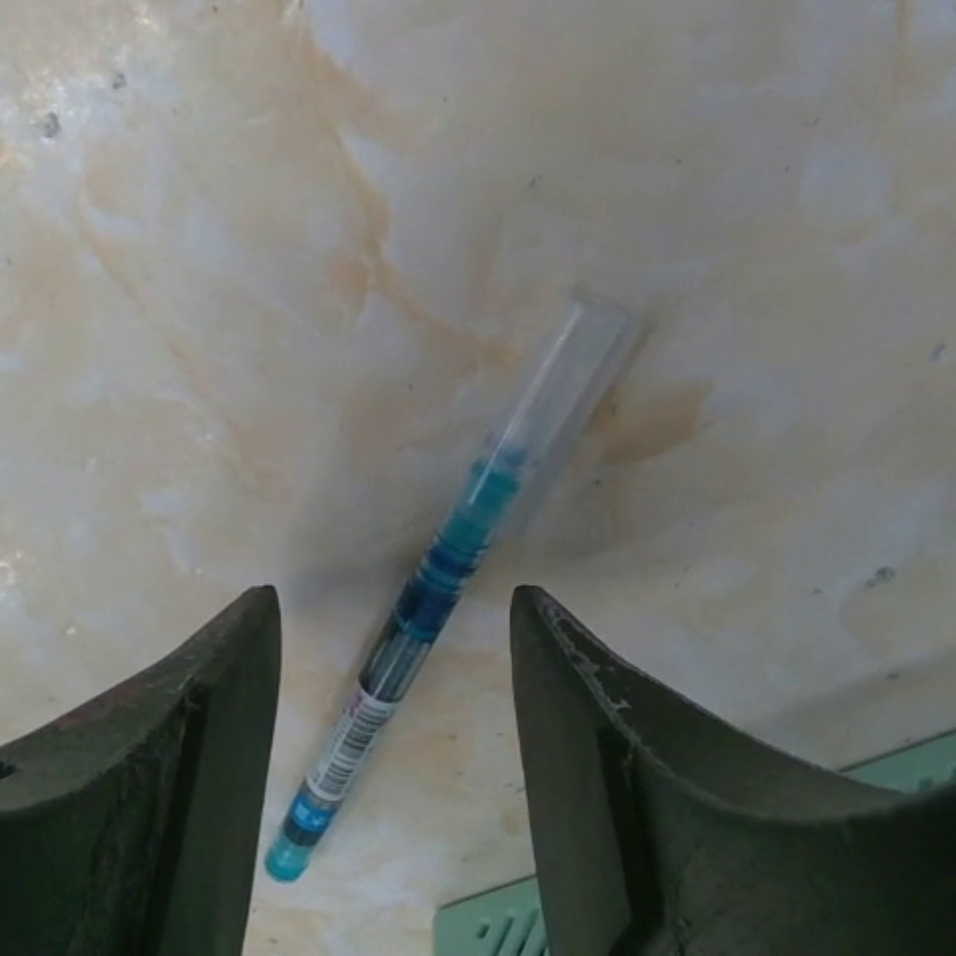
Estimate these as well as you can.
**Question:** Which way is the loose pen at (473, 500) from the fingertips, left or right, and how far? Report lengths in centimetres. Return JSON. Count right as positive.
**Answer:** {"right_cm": 1.3}

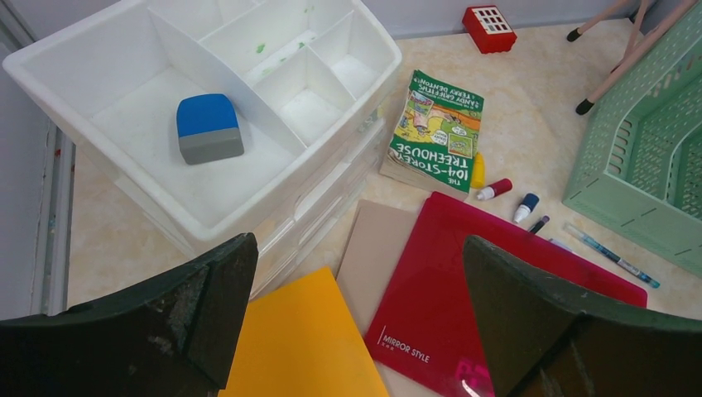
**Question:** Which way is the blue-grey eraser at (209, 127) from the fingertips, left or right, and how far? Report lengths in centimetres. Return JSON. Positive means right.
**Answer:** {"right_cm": -11.0}

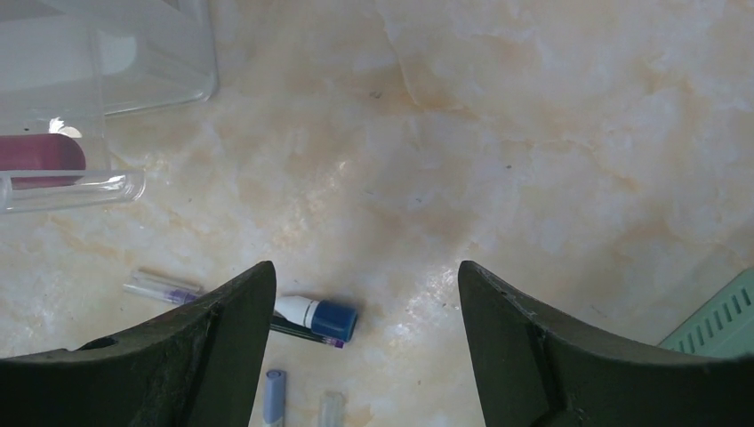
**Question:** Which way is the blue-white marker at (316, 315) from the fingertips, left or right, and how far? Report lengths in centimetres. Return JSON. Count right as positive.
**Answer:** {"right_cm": -3.2}

